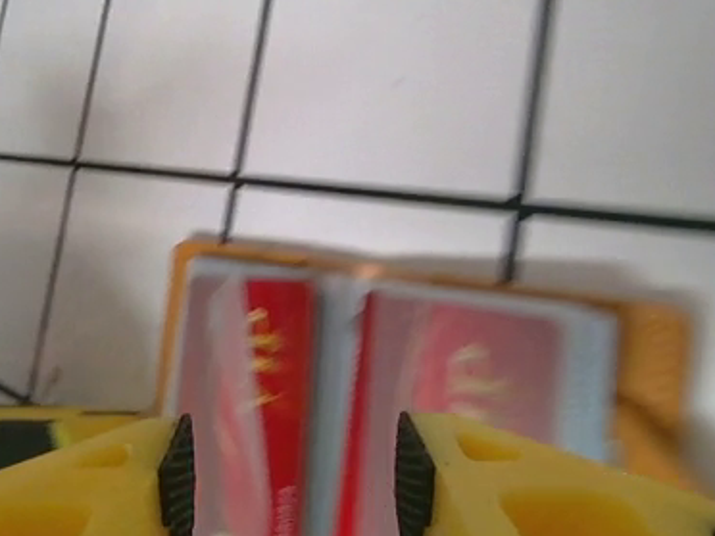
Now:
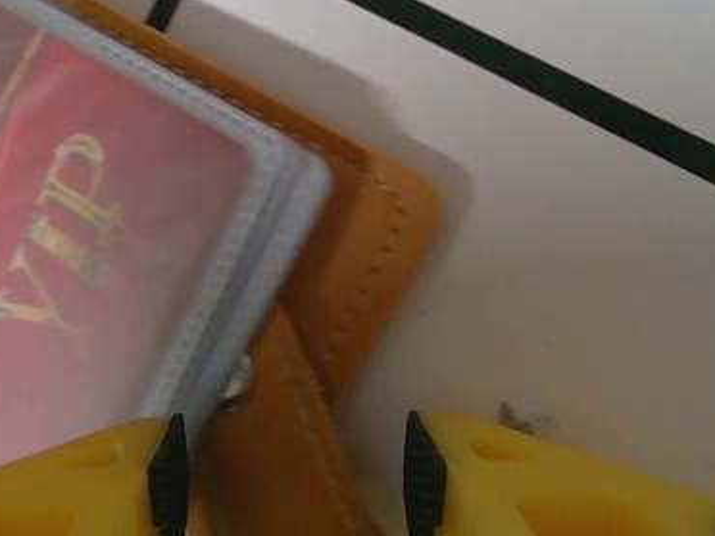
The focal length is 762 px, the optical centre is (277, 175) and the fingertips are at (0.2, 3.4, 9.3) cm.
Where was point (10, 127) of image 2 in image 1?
[426, 358]
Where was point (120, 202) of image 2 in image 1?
[501, 376]
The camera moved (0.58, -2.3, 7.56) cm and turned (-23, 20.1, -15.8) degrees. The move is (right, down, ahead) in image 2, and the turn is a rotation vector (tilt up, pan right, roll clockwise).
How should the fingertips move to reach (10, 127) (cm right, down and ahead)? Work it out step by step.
Match in image 1: (426, 358)
Lens distortion: small
Without the rotation = (426, 358) rotated by (23, -20.1, 15.8) degrees = (143, 44)
Shift in x = 143 − 10 = 133 px
Pixels from centre = 143 − 277 = -134 px
Depth = (focal length × move right − pixels from centre × move ahead) / shift = (762 × 0.58 − (-134) × 7.56) / 133 = (441.96 − (-1013.04)) / 133 = 1455 / 133 = 10.9 cm
Right of the camera = (x − centre x) × depth / focal length = (10 − 277) × 10.9 / 762 = -3.8 cm
Down from the camera = (y − centre y) × depth / focal length = (127 − 175) × 10.9 / 762 = -0.7 cm
From the fingertips = (right, down, depth) − fingertips = (-3.8, -0.7, 10.9) − (0.2, 3.4, 9.3) = (-4.0, -4.1, 1.6) cm
Between the fingers? no
